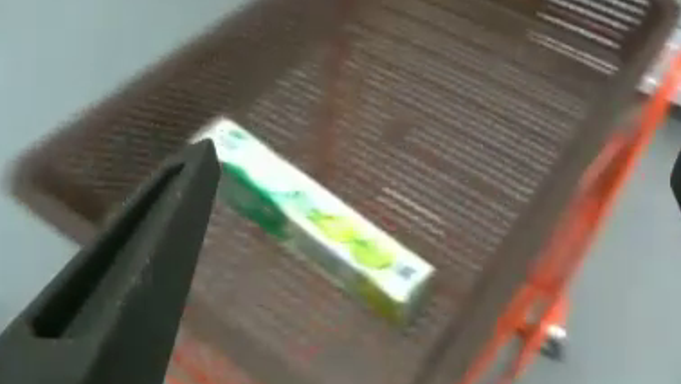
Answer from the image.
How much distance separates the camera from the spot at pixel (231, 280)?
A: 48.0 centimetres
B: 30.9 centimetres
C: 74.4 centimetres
A
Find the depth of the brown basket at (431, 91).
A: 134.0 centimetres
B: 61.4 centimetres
B
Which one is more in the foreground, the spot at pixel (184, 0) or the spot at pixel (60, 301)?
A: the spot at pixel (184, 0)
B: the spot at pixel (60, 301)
B
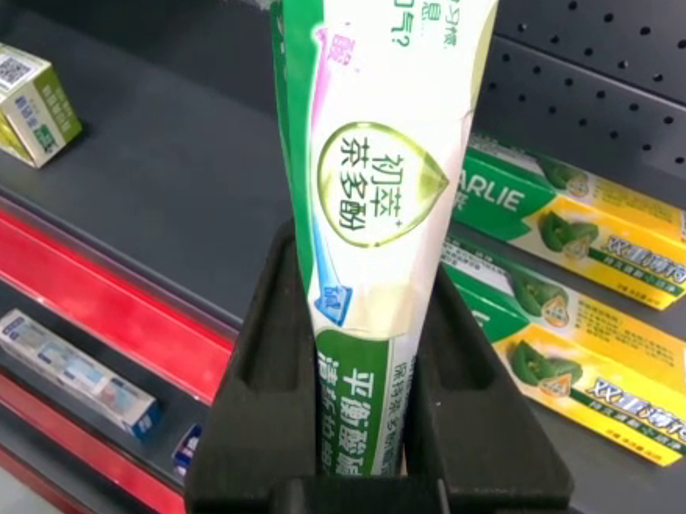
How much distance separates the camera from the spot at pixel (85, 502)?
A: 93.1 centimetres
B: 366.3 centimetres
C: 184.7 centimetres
A
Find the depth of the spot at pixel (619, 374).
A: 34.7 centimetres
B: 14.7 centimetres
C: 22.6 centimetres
C
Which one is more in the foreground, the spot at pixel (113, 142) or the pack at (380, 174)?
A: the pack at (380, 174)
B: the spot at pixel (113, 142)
A
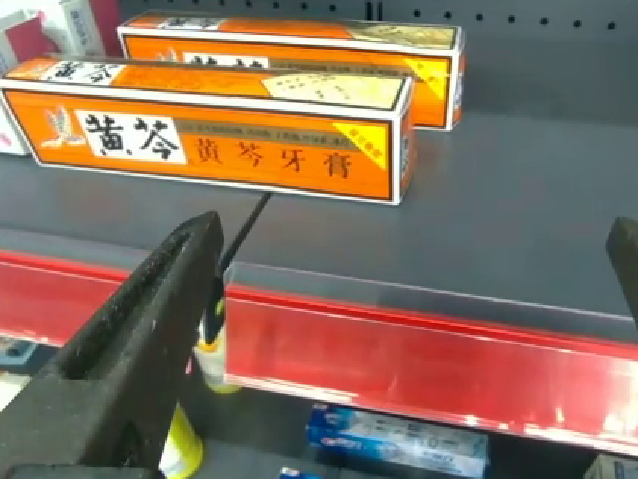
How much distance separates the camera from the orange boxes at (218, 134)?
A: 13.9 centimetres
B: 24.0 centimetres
B
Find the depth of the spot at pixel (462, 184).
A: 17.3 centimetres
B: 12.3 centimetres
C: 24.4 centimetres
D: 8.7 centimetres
C
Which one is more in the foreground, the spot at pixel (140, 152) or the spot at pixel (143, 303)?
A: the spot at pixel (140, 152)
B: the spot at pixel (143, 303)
B
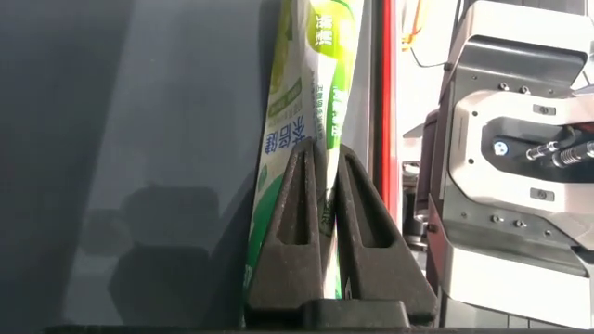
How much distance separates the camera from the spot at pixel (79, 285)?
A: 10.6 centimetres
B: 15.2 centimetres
B
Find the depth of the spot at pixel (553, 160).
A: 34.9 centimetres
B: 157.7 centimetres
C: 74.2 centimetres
A
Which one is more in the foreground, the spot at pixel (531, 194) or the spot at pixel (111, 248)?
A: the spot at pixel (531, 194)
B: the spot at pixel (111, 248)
B
